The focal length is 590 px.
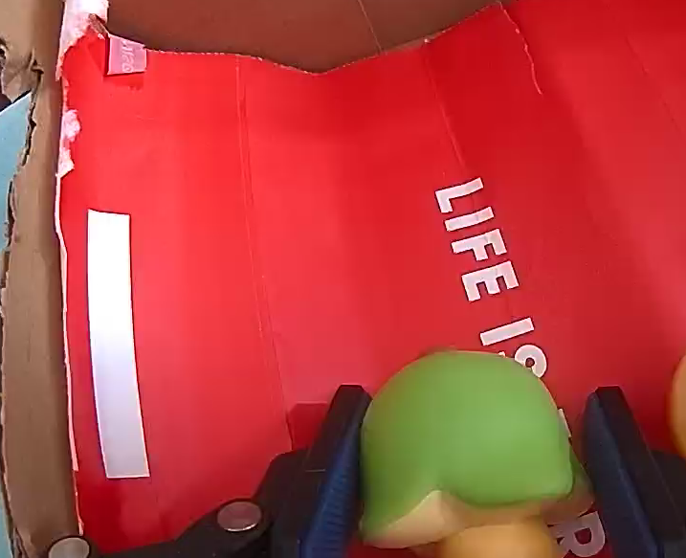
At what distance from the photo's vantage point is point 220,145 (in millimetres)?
148

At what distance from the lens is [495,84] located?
0.153 meters

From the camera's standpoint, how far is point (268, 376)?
127 millimetres

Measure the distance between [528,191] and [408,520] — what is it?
0.286ft

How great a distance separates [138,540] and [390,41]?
0.492 feet

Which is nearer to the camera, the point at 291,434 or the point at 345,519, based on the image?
the point at 345,519

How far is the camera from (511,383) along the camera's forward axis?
0.098m

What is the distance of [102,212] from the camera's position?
128 millimetres

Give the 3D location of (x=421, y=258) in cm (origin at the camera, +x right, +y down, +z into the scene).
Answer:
(1.9, -0.5, 14.4)

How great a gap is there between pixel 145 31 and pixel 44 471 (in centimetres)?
11.7

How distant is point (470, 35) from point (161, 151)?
94 mm

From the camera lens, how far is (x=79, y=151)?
0.415 ft

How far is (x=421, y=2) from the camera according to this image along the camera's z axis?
15.9 centimetres

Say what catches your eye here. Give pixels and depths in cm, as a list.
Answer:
- green toy (462, 447): 8.9 cm

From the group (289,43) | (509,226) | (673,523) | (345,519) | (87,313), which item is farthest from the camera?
(289,43)

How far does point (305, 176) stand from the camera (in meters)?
0.154

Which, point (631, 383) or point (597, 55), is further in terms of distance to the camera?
point (597, 55)

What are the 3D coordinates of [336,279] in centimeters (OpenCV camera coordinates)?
(-0.2, 0.0, 14.3)
